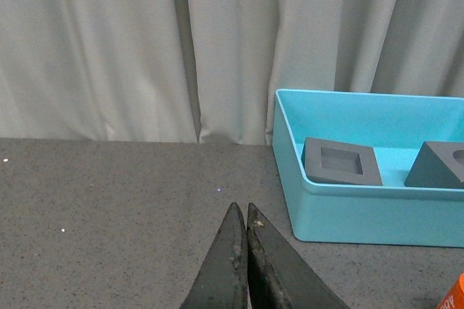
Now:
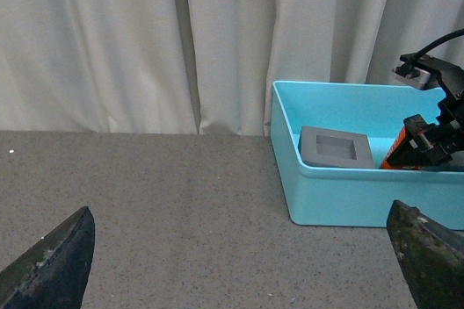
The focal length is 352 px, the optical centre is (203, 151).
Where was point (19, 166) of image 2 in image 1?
[13, 176]
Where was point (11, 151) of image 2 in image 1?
[5, 160]
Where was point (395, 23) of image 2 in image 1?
[403, 30]
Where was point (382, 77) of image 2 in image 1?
[388, 86]
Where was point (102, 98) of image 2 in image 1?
[99, 105]
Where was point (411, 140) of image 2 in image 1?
moved
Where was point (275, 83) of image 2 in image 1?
[278, 92]
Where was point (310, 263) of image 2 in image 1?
hidden
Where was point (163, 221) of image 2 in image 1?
[161, 236]
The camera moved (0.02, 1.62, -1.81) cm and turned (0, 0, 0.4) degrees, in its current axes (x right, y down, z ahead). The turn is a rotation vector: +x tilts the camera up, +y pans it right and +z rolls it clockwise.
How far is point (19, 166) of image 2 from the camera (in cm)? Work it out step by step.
In image 1: (13, 176)
Lens distortion: small
Without the rotation = (13, 176) rotated by (0, 0, -0.4) degrees = (13, 177)
Disparity in y = 177 − 166 = 11 px
Pixels from centre = 177 − 151 = 26 px
Depth = (focal length × move down − pixels from centre × move ahead) ÷ disparity = (352 × 1.62 − 26 × (-1.81)) ÷ 11 = (570.24 − (-47.06)) ÷ 11 = 617.3 ÷ 11 = 56.1 cm
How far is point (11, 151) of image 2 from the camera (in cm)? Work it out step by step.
In image 1: (5, 160)
Lens distortion: small
Without the rotation = (5, 160) rotated by (0, 0, -0.4) degrees = (5, 161)
Disparity in y = 161 − 151 = 10 px
Pixels from centre = 161 − 151 = 10 px
Depth = (focal length × move down − pixels from centre × move ahead) ÷ disparity = (352 × 1.62 − 10 × (-1.81)) ÷ 10 = (570.24 − (-18.1)) ÷ 10 = 588.34 ÷ 10 = 58.8 cm
